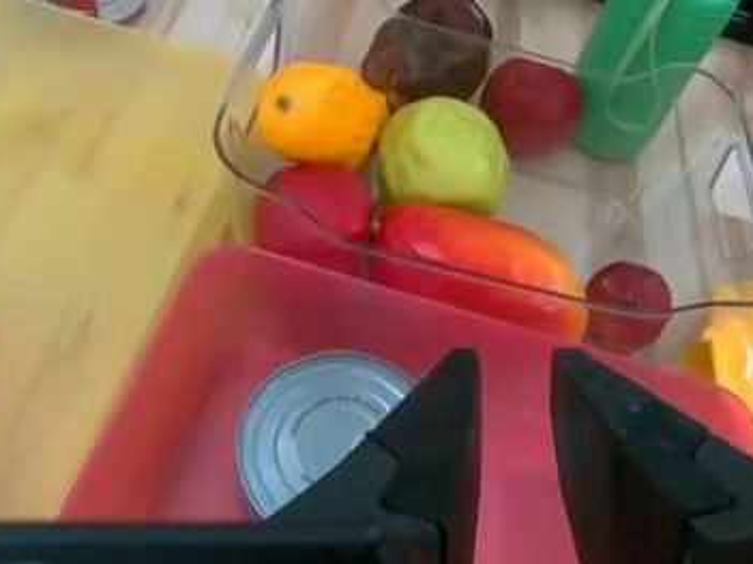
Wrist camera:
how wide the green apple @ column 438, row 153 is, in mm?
About 70 millimeters, judging by the image.
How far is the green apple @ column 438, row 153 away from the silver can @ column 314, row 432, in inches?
Estimated: 6.0 inches.
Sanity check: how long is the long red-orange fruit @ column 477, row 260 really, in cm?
Maybe 10.5 centimeters.
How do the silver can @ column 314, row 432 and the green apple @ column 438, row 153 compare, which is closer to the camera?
I'd say the silver can.
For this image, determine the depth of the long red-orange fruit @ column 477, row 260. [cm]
Looks like 33.3 centimeters.
